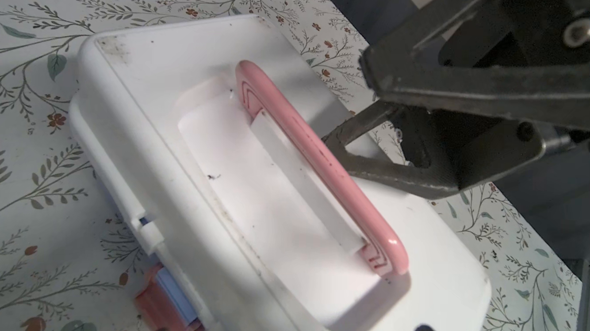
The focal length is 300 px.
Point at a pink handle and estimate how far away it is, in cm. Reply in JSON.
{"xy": [385, 253], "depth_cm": 13.3}
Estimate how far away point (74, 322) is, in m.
0.194
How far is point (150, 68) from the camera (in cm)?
15.4
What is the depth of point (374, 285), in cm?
14.7
